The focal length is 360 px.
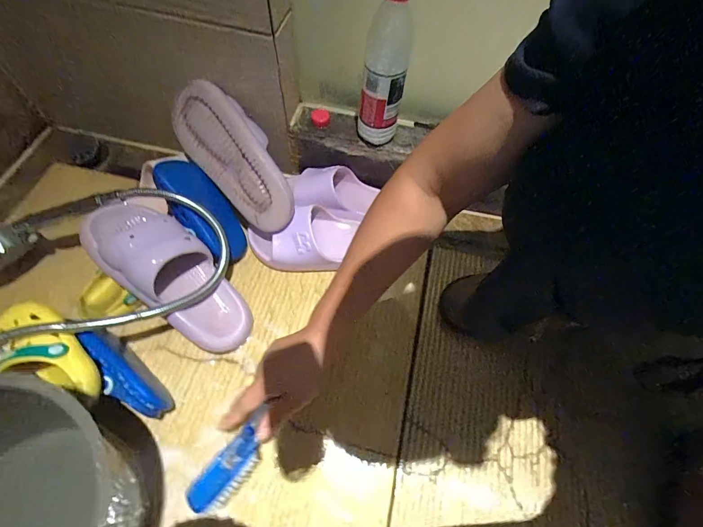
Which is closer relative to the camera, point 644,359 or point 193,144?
point 644,359

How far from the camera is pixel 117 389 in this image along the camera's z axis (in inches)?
17.04

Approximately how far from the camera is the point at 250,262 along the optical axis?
0.603 meters

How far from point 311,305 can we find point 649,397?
0.464 metres

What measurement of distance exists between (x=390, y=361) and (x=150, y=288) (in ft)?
1.162

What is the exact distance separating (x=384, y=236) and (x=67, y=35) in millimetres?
611

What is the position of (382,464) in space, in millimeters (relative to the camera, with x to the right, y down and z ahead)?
(41, 262, 469)

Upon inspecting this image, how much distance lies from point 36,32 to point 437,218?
0.687 metres

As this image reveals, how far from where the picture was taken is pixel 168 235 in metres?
0.490

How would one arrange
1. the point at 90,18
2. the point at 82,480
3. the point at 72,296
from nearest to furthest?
the point at 82,480 < the point at 90,18 < the point at 72,296

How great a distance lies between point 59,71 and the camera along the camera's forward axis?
64.8cm

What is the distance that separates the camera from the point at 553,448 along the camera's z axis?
48.2 centimetres

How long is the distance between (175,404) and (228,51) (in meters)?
0.510

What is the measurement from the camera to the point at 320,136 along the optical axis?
0.602 m

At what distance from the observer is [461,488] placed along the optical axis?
465 mm

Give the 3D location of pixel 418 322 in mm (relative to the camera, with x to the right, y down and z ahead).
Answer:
(106, 94, 571)

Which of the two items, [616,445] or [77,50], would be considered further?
[77,50]

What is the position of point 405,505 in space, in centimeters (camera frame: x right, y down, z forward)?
(6.8, 30.4, 45.3)

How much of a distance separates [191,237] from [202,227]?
0.133ft

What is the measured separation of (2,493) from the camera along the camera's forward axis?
392mm

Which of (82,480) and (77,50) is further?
(77,50)

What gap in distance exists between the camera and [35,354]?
0.408m

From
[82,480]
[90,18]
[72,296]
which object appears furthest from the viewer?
[72,296]
